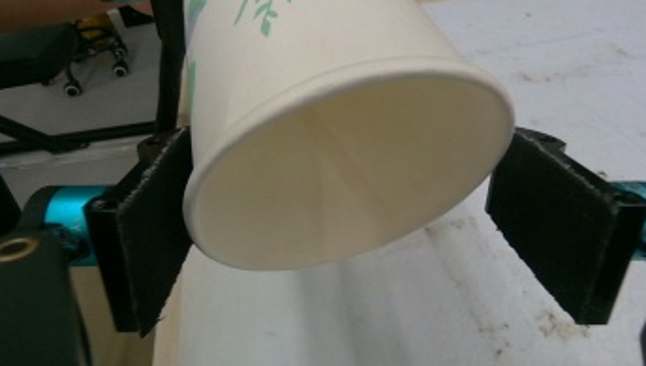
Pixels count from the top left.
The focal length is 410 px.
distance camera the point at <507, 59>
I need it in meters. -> It's roughly 0.370 meters from the lens.
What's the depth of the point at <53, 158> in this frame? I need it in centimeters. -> The point at <53, 158> sits about 139.0 centimeters away.
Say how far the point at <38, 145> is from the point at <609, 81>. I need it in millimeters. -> Around 1580 millimeters, point to point.
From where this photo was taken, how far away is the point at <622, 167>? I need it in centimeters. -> Roughly 26.0 centimeters from the viewpoint.
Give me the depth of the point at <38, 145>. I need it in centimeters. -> About 135.6 centimeters.
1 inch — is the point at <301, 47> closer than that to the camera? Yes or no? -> no
